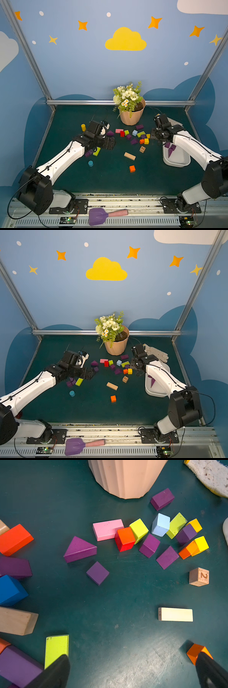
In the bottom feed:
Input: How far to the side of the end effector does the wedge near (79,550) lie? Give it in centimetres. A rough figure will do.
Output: It's 9cm to the left.
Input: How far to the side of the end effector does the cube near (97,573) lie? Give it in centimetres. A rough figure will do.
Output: It's 6cm to the left.
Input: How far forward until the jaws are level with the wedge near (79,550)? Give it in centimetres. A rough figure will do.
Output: I'd say 15cm.
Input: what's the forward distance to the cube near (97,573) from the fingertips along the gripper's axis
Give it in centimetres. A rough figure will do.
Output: Looks like 15cm.
